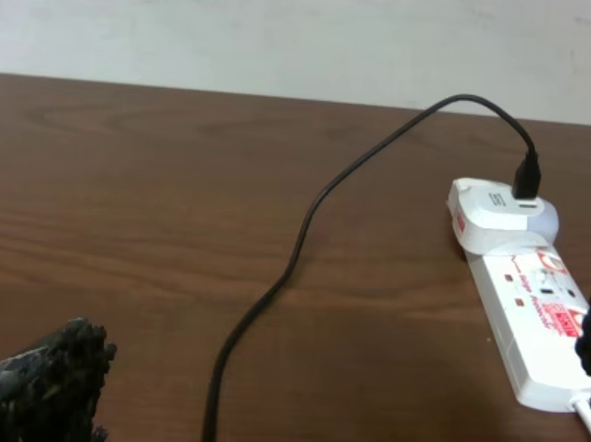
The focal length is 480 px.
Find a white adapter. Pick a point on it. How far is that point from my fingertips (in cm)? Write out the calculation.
Where the fingertips would meet: at (324, 349), depth: about 9.5 cm
White adapter: at (505, 227), depth: about 33.3 cm
Forward = object depth - fingertip depth = 33.3 - 9.5 = 23.8 cm
Right of the fingertips: about 12.5 cm
Down from the fingertips: about 0.3 cm
Straight-line distance = sqrt(forward^2 + right^2 + down^2) = sqrt(23.8^2 + 12.5^2 + 0.3^2) = 26.9 cm
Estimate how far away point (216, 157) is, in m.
0.479
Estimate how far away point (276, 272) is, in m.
0.349
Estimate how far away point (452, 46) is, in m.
0.586
